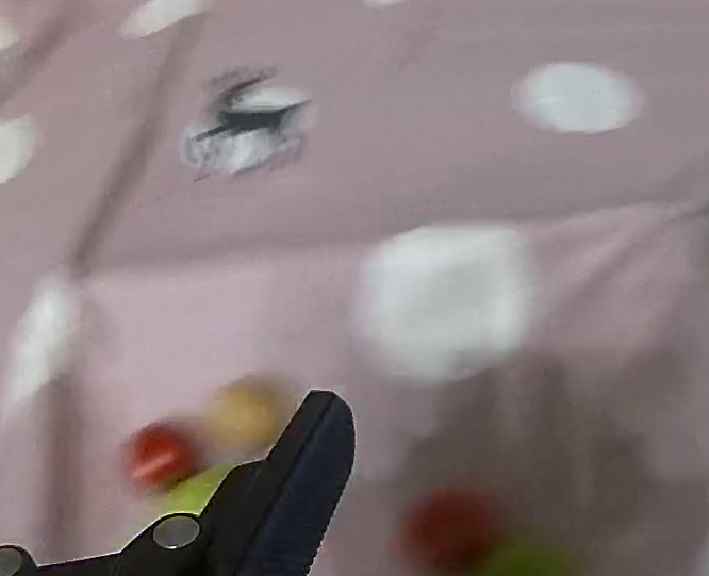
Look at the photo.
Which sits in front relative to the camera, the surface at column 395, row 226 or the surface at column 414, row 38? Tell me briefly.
The surface at column 395, row 226 sits closer.

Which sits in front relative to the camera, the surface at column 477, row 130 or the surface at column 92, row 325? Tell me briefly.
The surface at column 92, row 325 sits closer.

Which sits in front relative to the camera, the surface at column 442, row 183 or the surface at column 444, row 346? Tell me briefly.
The surface at column 444, row 346 sits closer.

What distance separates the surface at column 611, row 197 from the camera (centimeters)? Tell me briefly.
About 31 cm from the camera.

